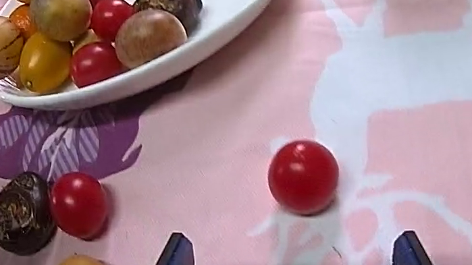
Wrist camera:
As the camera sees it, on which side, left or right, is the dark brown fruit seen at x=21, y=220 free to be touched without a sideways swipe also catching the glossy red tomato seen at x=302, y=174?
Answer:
Left
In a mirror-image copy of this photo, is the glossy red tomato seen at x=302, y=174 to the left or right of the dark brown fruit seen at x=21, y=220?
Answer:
Left
